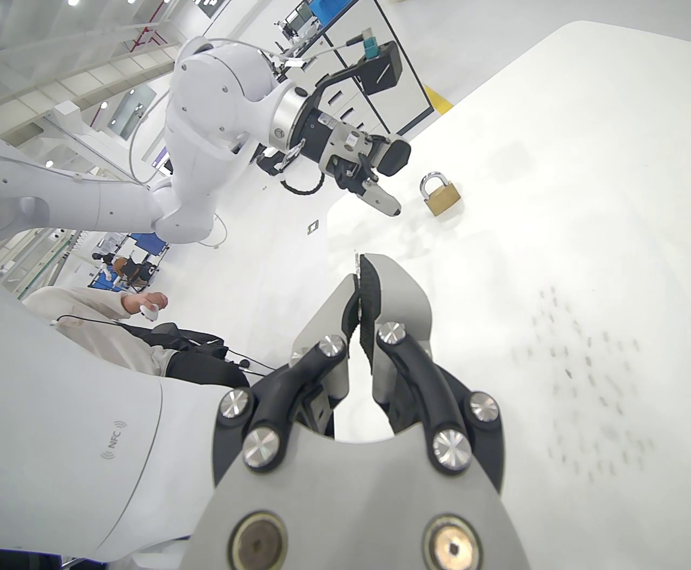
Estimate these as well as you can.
Question: Camera distance of the spot at pixel [382, 168]?
a. 19.7 cm b. 31.7 cm
Answer: b.

Question: Give me the range from the camera to the spot at pixel [104, 243].
a. 253.5 cm b. 382.2 cm c. 576.2 cm d. 868.8 cm
Answer: b.

Question: does the camera sit more than 3.7 cm from the spot at pixel [339, 368]
a. Yes b. No
Answer: a.

Question: Say whether the spot at pixel [251, 120] is located less than 10 cm from the camera that shot this.
a. No b. Yes
Answer: a.

Question: Does the gap between the lens and the spot at pixel [346, 201] exceed 100 cm?
a. Yes b. No
Answer: b.

Question: What is the distance between the camera and the spot at pixel [87, 374]?
a. 45.5 cm b. 76.0 cm c. 27.2 cm
Answer: c.

Question: For this image, determine the depth of the spot at pixel [151, 13].
a. 720.1 cm b. 398.1 cm
Answer: b.

